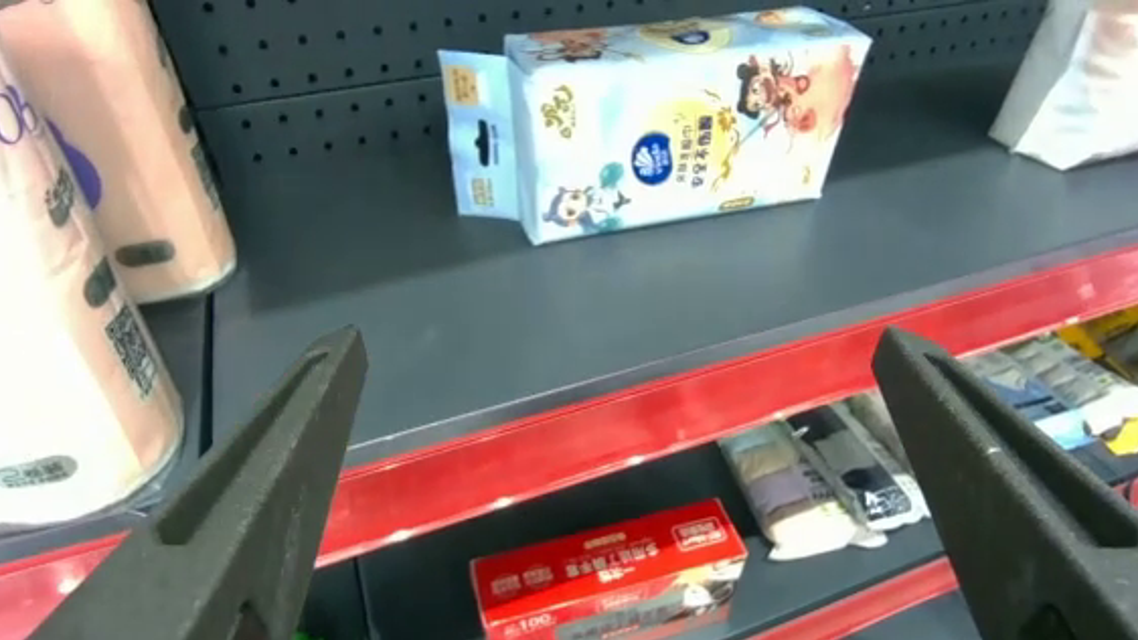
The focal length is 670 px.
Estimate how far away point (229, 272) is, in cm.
40.1
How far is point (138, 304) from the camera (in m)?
0.385
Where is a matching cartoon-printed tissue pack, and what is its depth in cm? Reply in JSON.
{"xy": [630, 124], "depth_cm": 37.3}
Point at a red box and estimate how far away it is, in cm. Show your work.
Pixel: (608, 588)
Endpoints: (482, 623), (747, 556)
Size in the image = √((747 - 482)² + (623 - 556)²) = 273 px
True size ≈ 23.6 cm
Distance = focal length × true size / size in the image = 670 × 23.6 / 273 = 57.9 cm
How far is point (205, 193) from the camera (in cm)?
37.8
